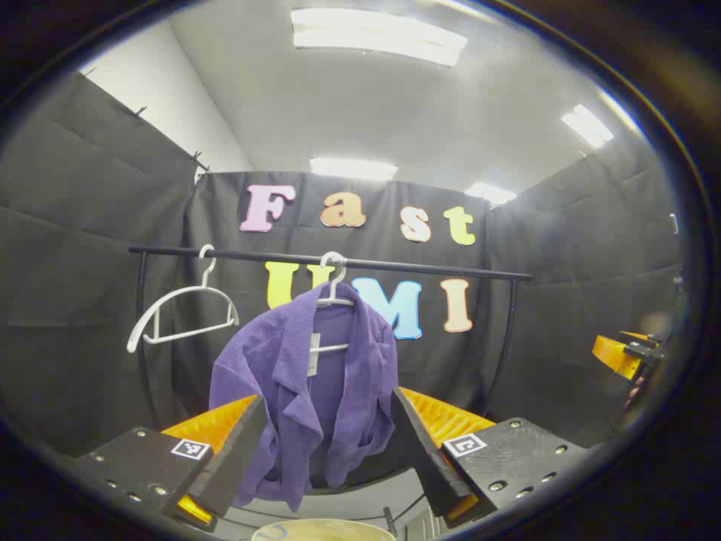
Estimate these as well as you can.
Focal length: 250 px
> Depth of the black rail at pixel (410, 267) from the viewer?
0.462 metres
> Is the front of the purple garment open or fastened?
Open at the front
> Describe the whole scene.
A purple garment hangs from a black clothes rack in front of dark fabric walls, with bright ceiling lights above. Colourful letters on the back wall spell "Fast UMI". The black and orange jaws of a gripper reach in from the bottom of the view.
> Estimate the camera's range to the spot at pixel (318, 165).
2.693 metres
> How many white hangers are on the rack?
There are two white hangers on the rack.
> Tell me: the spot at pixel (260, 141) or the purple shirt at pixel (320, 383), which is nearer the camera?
the purple shirt at pixel (320, 383)
